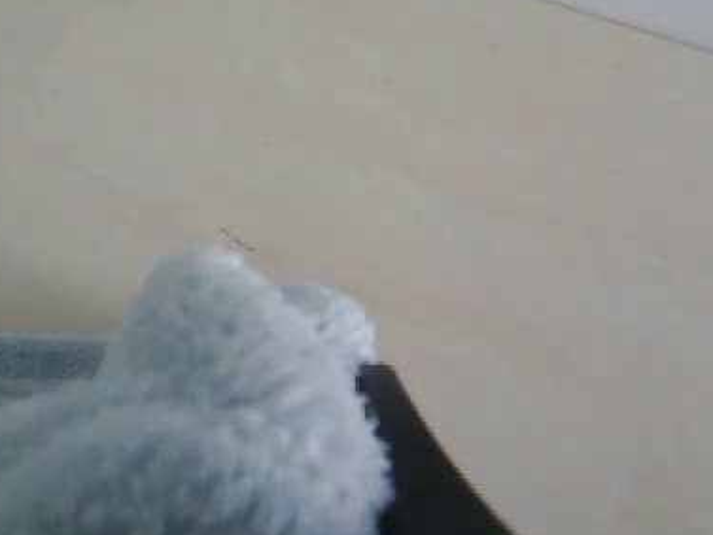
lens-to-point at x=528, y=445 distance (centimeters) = 46.9
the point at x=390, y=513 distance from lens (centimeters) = 8.4
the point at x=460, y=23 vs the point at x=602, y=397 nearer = point at x=602, y=397
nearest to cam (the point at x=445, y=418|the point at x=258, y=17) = point at x=445, y=418
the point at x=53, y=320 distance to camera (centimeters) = 46.3
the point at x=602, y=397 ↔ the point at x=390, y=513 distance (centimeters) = 42.0
